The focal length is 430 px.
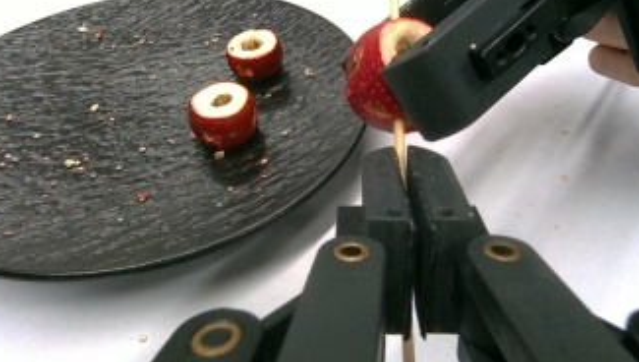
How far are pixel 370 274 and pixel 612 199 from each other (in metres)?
0.175

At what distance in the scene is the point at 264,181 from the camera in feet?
0.585

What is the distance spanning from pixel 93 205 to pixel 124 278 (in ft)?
0.104

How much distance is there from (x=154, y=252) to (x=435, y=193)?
106 mm

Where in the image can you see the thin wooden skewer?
(400,146)

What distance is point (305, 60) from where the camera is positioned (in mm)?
238

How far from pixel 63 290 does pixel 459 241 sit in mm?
153

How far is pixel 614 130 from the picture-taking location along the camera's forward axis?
21.5 cm

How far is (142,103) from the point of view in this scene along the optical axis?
0.223 metres

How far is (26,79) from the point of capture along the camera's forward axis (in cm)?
22.8

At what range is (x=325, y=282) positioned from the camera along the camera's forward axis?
0.064 m

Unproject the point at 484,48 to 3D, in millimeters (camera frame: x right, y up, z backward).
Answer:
(40, 32, -98)

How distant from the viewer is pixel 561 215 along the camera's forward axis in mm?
180

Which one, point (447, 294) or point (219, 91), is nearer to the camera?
point (447, 294)

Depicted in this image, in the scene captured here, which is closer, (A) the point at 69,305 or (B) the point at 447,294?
(B) the point at 447,294

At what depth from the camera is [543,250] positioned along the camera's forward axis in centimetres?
16.9

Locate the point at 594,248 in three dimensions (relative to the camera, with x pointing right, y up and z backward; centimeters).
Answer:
(11.4, -2.8, -16.9)

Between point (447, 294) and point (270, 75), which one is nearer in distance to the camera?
point (447, 294)
